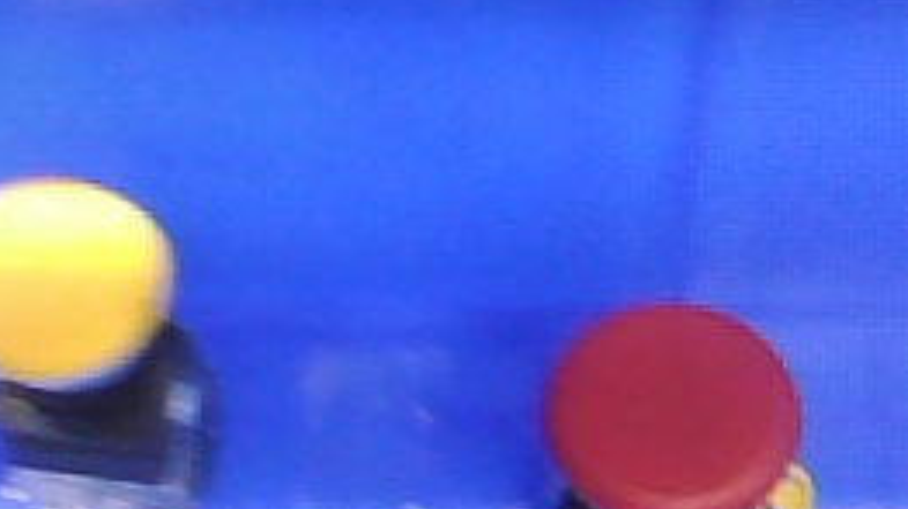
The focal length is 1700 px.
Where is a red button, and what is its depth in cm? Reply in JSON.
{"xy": [670, 413], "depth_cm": 26.5}
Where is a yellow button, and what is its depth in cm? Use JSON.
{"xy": [46, 271], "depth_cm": 28.8}
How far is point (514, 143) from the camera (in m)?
0.303
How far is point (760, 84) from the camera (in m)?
0.283
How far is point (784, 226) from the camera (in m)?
0.317
